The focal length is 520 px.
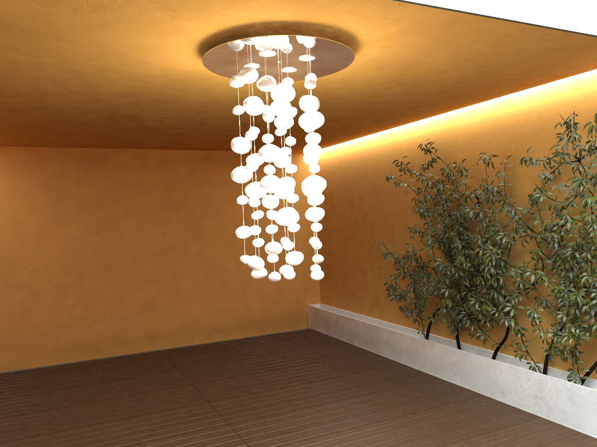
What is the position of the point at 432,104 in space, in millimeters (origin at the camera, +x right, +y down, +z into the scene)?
(1372, -1222, 5300)

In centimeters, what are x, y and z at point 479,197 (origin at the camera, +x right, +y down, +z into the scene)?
(180, -26, 514)

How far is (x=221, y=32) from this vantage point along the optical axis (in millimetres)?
3054

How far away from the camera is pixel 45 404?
217 inches

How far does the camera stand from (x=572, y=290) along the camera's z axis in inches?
181

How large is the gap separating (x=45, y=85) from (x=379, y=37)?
262 cm

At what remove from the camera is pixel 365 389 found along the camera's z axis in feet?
18.3

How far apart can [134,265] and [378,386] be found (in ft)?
13.0

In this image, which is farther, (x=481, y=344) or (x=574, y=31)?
(x=481, y=344)

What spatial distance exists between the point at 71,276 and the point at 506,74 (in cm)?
603

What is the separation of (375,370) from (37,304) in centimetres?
460

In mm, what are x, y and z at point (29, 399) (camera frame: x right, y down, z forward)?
(-2952, 1935, 5672)

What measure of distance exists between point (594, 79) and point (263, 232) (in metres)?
5.31

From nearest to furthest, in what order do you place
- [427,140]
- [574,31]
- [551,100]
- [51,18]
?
[51,18], [574,31], [551,100], [427,140]

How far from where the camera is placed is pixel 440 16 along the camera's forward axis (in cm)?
294

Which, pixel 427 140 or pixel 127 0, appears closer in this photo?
pixel 127 0

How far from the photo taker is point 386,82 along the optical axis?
14.3 ft

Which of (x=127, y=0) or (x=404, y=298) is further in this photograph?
(x=404, y=298)

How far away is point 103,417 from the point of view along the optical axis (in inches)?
199

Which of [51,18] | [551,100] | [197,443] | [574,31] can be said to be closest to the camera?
[51,18]

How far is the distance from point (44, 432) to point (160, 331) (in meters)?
3.03

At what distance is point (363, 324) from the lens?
23.8 feet

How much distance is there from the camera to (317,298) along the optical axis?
889 centimetres
